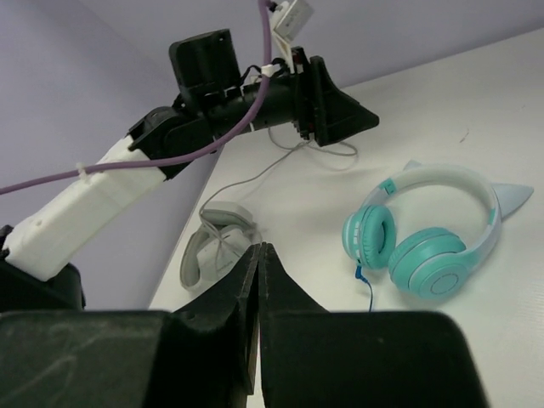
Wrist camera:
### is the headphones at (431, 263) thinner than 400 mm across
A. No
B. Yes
B

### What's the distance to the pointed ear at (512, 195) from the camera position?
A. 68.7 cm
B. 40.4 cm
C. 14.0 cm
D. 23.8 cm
B

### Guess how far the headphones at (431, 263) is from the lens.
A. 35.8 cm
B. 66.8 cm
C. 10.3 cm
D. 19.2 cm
A

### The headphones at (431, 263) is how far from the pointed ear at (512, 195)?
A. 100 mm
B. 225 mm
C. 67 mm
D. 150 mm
D

